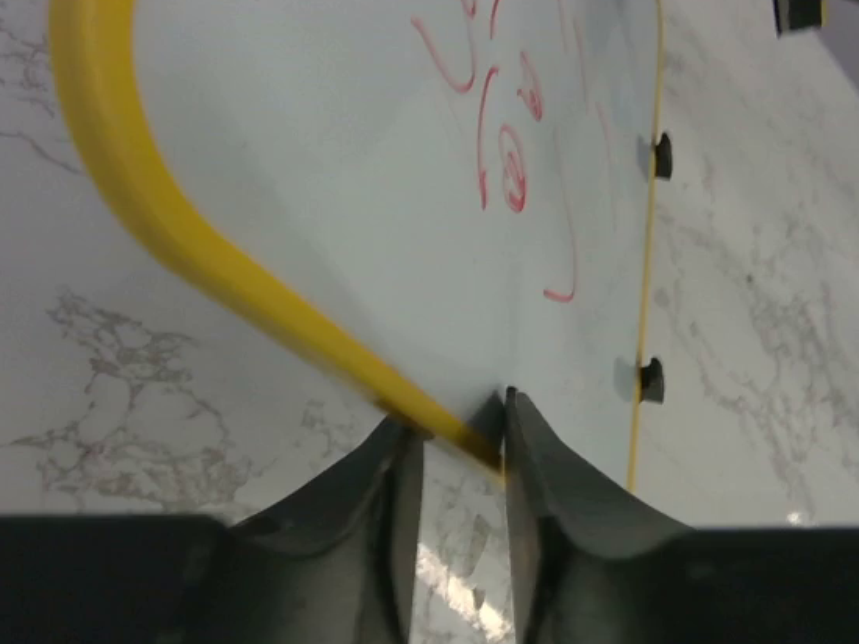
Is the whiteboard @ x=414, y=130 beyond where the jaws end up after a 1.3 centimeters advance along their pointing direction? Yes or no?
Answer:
yes
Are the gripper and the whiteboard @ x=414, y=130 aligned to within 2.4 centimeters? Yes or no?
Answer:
no
